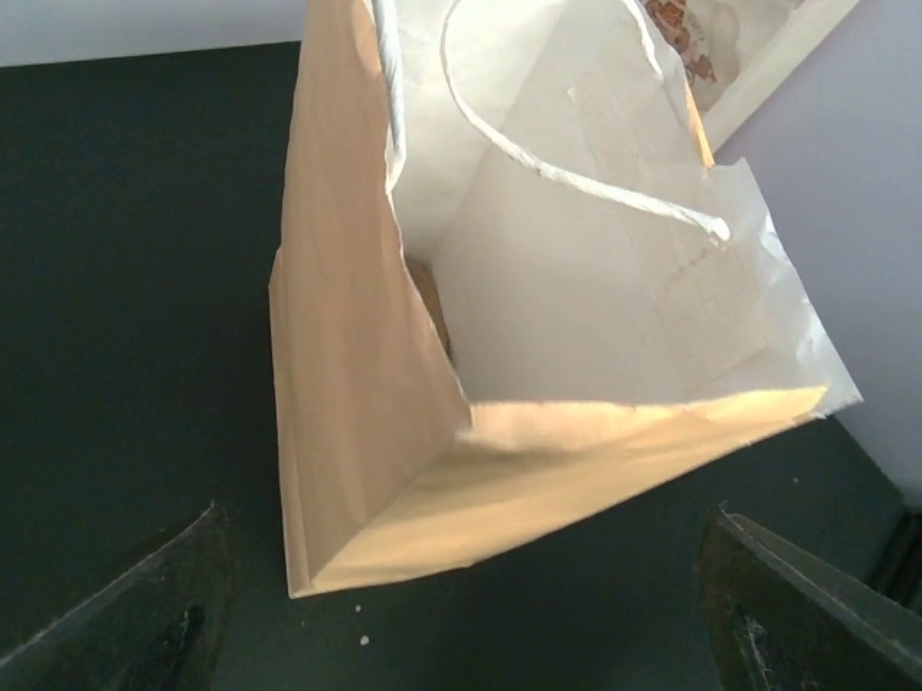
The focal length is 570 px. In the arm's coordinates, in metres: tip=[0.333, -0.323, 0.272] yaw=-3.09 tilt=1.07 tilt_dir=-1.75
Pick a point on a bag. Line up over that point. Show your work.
Bag: pixel (636, 330)
Where the gripper would land: (280, 659)
Error right in the image ≈ 0.098 m
Error up in the image ≈ 0.109 m
Image right, in the arm's axes = (cos(yaw), sin(yaw)) = (cos(-3.09), sin(-3.09)) = (-0.999, -0.052)
Image up, in the arm's axes = (-sin(yaw), cos(yaw)) = (0.052, -0.999)
Move = error right * image right + error up * image up = 0.098 * (-0.999, -0.052) + 0.109 * (0.052, -0.999) = (-0.092, -0.114) m
Goal = tip + move = (0.333, -0.323) + (-0.092, -0.114) = (0.241, -0.437) m
Distance to move = sqrt((-0.092)^2 + (-0.114)^2) = 0.146 m
Lined up before the move (within 0.02 m)? 0.146 >= 0.02, so no
